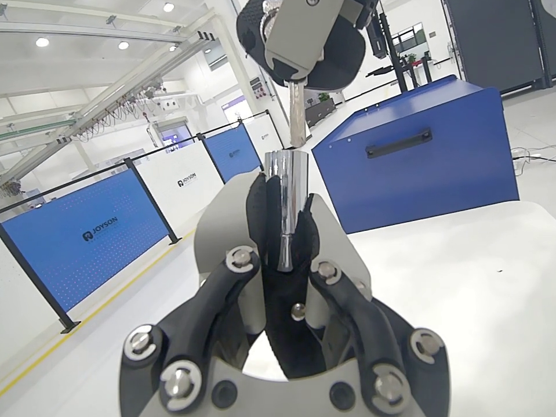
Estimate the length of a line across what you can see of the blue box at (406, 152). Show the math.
Real span: about 40.4 cm
Edge pixels: (319, 170), (506, 133)
Span in pixels = sqrt((506 - 319)^2 + (170 - 133)^2) = 191 px
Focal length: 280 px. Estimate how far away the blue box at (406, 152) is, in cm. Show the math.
Distance from the camera = focal length * real span / span in pixels = 280 * 40.4 / 191 = 59.2 cm
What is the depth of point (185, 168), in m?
4.112
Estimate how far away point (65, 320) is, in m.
2.434
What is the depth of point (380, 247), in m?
0.575
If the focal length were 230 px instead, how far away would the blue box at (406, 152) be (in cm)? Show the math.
Distance from the camera = focal length * real span / span in pixels = 230 * 40.4 / 191 = 48.6 cm
